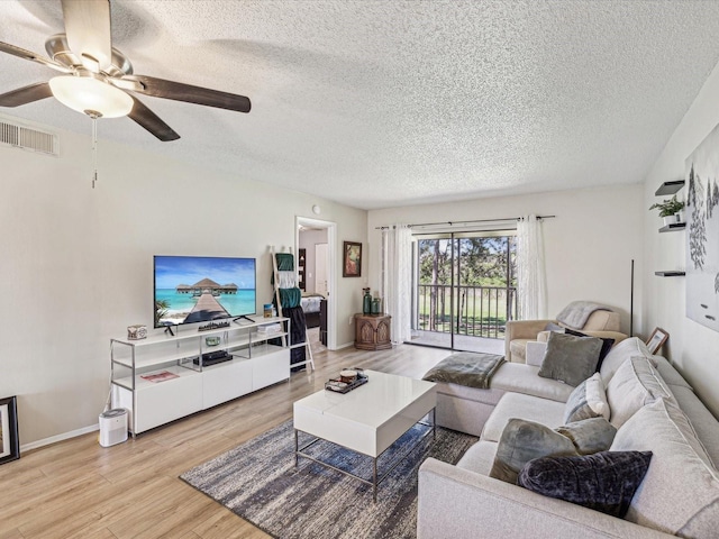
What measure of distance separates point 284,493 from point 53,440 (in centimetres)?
204

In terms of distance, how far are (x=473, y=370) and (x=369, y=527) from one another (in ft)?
5.03

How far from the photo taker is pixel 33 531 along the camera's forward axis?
1808 mm

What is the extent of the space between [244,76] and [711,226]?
2.63 metres

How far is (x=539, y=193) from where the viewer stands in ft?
16.3

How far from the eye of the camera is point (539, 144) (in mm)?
2998

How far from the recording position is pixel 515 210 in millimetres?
5148

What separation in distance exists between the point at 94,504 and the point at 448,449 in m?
2.30

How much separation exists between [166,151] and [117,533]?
2.95 metres

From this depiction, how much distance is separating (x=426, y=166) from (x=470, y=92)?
1.54m

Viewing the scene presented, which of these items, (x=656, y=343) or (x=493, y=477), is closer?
(x=493, y=477)

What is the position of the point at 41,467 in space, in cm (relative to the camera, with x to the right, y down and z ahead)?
(-219, 137, 237)

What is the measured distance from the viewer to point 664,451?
111cm

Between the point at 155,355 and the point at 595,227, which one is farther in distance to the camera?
the point at 595,227

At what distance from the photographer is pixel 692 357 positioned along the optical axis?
218 centimetres

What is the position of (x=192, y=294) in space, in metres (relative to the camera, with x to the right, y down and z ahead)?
(-1.67, 0.25, 3.44)

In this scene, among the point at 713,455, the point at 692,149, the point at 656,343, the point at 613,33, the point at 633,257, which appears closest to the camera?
the point at 713,455

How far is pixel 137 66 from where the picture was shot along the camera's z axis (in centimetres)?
187

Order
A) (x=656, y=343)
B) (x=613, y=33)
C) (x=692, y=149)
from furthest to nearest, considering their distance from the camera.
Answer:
(x=656, y=343) → (x=692, y=149) → (x=613, y=33)

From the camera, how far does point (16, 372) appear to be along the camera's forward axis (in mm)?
2547

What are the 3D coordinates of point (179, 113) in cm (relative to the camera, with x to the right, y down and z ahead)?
(-129, -111, 246)

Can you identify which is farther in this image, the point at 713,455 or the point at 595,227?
the point at 595,227

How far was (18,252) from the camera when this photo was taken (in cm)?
255
